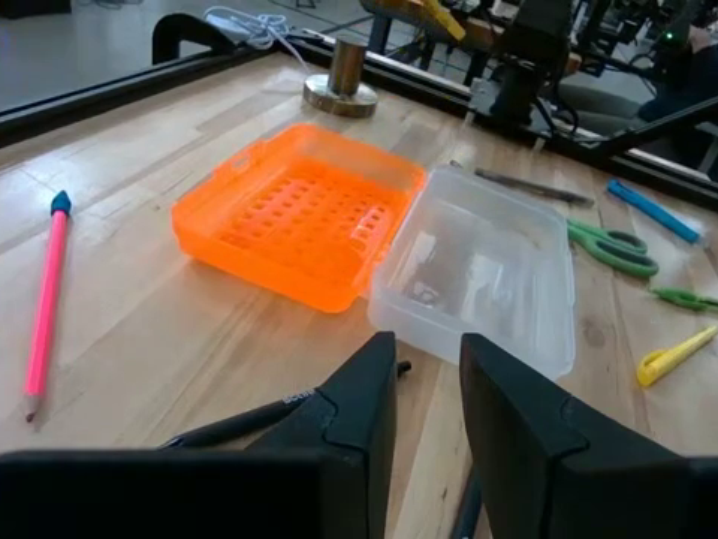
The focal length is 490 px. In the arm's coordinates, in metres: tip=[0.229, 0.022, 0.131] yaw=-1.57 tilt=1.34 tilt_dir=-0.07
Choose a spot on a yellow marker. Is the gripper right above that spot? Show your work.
Yellow marker: at (661, 360)
Spot straight below the gripper: below the image
Offset right in the image ≈ 0.231 m
Offset up in the image ≈ 0.184 m
Image right, in the arm's axes = (cos(yaw), sin(yaw)) = (cos(-1.57), sin(-1.57)) = (0.001, -1.000)
Image up, in the arm's axes = (-sin(yaw), cos(yaw)) = (1.000, 0.001)
Move = offset right × image right + offset up × image up = 0.231 × (0.001, -1.000) + 0.184 × (1.000, 0.001) = (0.184, -0.231) m
Goal = tip + move = (0.229, 0.022) + (0.184, -0.231) = (0.413, -0.209) m
Distance to move = √(0.184² + (-0.231)²) = 0.295 m
Lined up (within 0.02 m)? 0.295 ≥ 0.02, so no
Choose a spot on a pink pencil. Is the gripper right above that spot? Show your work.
Pink pencil: at (60, 202)
Spot straight below the gripper: below the image
Offset right in the image ≈ -0.206 m
Offset up in the image ≈ 0.210 m
Image right, in the arm's axes = (cos(yaw), sin(yaw)) = (cos(-1.57), sin(-1.57)) = (0.001, -1.000)
Image up, in the arm's axes = (-sin(yaw), cos(yaw)) = (1.000, 0.001)
Move = offset right × image right + offset up × image up = -0.206 × (0.001, -1.000) + 0.210 × (1.000, 0.001) = (0.210, 0.206) m
Goal = tip + move = (0.229, 0.022) + (0.210, 0.206) = (0.439, 0.228) m
Distance to move = √(0.210² + 0.206²) = 0.294 m
Lined up (within 0.02 m)? 0.294 ≥ 0.02, so no
